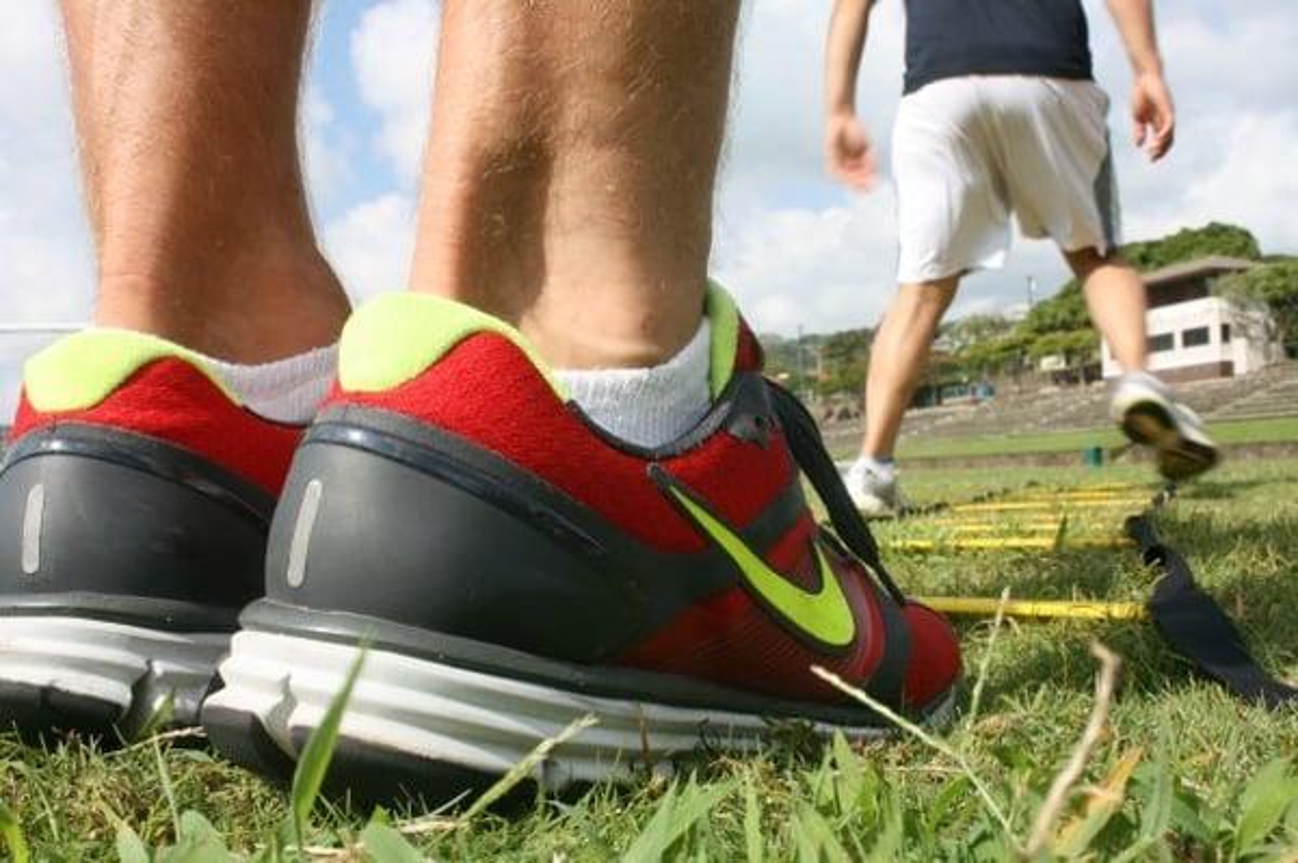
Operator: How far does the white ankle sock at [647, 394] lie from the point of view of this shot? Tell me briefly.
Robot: The distance from the camera to the white ankle sock at [647, 394] is 513 millimeters.
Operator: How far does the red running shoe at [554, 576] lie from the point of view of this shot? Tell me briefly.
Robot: The distance from the camera to the red running shoe at [554, 576] is 481 millimeters.
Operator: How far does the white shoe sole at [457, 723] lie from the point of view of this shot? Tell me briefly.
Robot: The distance from the camera to the white shoe sole at [457, 723] is 461 millimeters.
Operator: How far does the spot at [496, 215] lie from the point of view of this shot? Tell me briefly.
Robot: The distance from the camera to the spot at [496, 215] is 510 millimeters.
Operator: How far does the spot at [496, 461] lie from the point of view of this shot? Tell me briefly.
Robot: The distance from the camera to the spot at [496, 461] is 477 millimeters.
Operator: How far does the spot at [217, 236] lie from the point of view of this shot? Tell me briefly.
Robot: The distance from the camera to the spot at [217, 236] is 593 millimeters.
